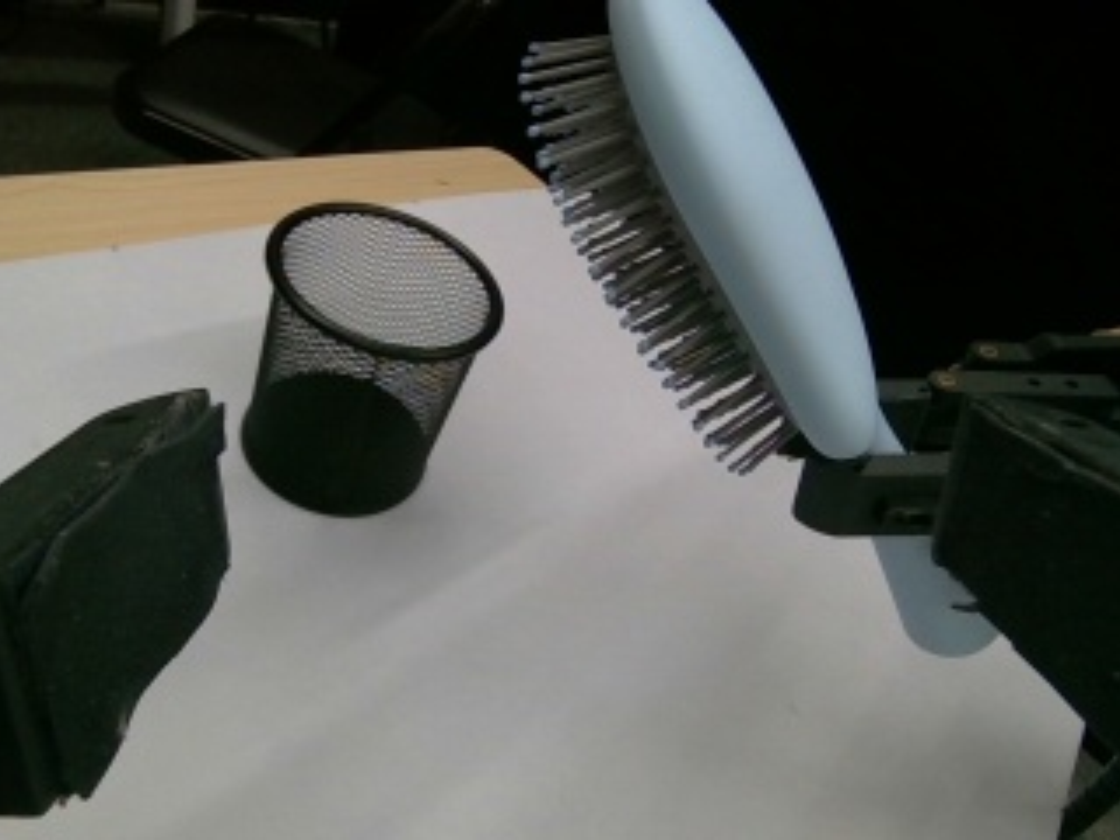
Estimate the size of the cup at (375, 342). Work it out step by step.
True span ≈ 12.8 cm
Edges: (352, 517), (393, 212)
Span in pixels = √((393 - 352)² + (517 - 212)²) = 308 px
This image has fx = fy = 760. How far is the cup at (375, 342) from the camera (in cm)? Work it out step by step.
Depth = focal length · true span / span in pixels = 760 · 12.8 / 308 = 31.6 cm
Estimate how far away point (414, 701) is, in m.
0.276
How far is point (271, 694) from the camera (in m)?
0.258
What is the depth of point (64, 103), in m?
1.547
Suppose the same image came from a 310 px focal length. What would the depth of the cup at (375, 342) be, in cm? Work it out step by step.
Depth = focal length · true span / span in pixels = 310 · 12.8 / 308 = 12.9 cm
